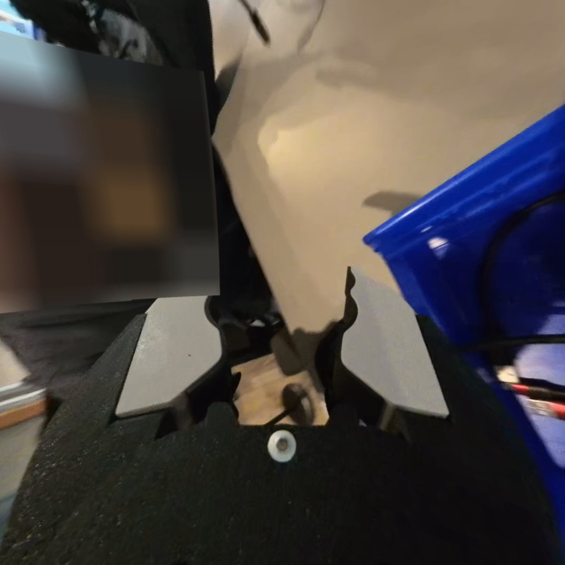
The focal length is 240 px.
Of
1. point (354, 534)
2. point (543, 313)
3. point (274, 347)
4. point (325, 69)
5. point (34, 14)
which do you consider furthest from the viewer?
point (34, 14)

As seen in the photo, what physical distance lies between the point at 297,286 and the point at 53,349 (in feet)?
0.99

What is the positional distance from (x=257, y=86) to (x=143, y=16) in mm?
149

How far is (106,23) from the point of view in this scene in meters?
2.29

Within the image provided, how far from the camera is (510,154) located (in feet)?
0.34

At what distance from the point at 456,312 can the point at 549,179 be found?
107 millimetres

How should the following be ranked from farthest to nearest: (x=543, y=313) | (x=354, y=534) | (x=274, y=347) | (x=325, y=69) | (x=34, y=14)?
(x=34, y=14)
(x=274, y=347)
(x=325, y=69)
(x=543, y=313)
(x=354, y=534)

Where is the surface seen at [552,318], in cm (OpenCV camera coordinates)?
(18.8, 2.5, 16.5)

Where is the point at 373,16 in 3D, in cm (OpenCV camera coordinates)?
(8.7, -25.5, 22.8)

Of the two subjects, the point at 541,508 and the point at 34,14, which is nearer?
the point at 541,508

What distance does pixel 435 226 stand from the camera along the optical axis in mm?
159

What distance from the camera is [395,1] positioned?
0.21 meters

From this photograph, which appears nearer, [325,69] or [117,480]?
[117,480]

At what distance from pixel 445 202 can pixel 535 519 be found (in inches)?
5.14

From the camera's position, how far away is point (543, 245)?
164 mm

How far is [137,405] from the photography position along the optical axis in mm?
59

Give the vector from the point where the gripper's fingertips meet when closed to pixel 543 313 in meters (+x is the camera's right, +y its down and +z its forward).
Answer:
(0.185, 0.032, 0.025)

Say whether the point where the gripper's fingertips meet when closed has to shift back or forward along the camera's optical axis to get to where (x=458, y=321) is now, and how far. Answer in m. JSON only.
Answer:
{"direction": "forward", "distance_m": 0.055}

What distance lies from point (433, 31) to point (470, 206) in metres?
0.17

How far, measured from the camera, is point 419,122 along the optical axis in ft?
0.69

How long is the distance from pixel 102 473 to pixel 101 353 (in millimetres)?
322

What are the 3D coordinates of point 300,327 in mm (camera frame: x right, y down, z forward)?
(26, 64, 340)

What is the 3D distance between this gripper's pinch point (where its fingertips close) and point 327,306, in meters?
0.17

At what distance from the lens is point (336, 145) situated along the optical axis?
271mm

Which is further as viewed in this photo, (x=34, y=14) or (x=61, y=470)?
(x=34, y=14)

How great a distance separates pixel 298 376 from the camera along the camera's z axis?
4.561ft

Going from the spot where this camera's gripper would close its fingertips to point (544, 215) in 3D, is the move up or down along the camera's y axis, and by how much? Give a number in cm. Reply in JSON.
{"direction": "up", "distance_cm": 3.6}
